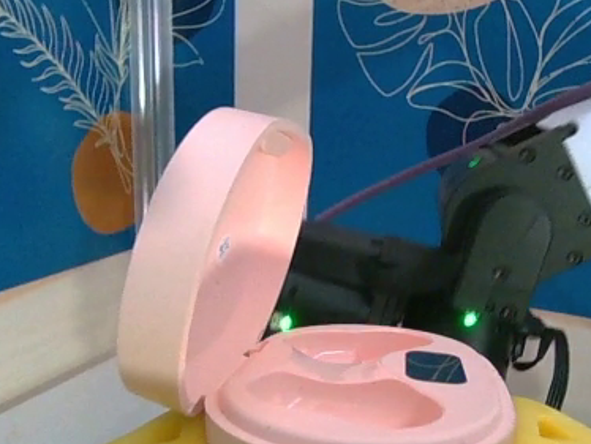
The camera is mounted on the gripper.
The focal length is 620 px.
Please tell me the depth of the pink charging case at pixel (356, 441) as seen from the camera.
6.3 centimeters
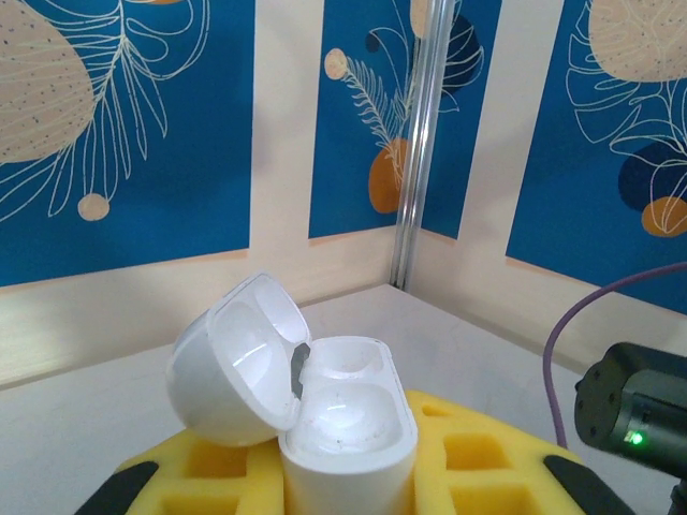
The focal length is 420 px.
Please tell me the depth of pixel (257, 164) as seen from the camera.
67.7 centimeters
